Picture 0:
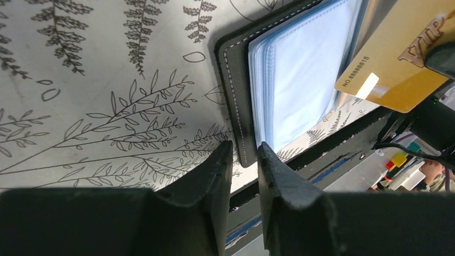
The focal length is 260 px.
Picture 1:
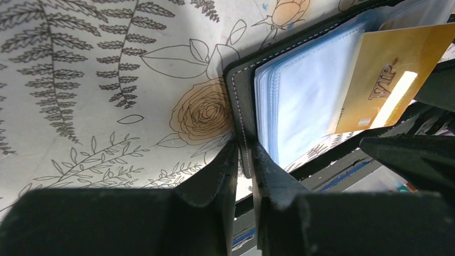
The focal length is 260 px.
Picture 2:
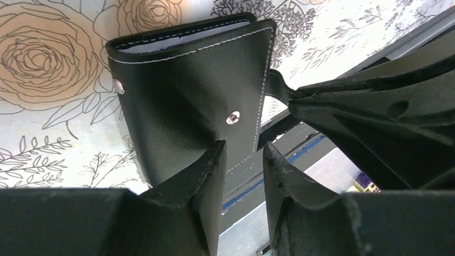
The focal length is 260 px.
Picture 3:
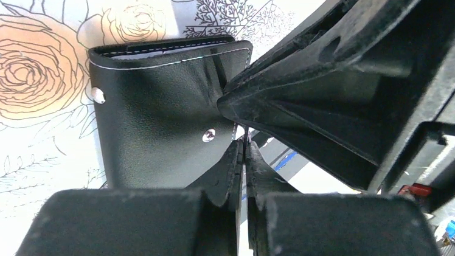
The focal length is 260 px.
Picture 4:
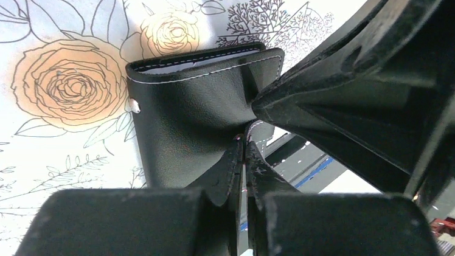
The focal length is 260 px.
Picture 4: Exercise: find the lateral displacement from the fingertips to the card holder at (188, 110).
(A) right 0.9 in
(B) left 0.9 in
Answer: B
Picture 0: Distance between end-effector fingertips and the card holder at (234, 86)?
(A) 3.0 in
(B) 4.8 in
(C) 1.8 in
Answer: C
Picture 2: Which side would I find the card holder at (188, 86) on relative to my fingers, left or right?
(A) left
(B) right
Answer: A
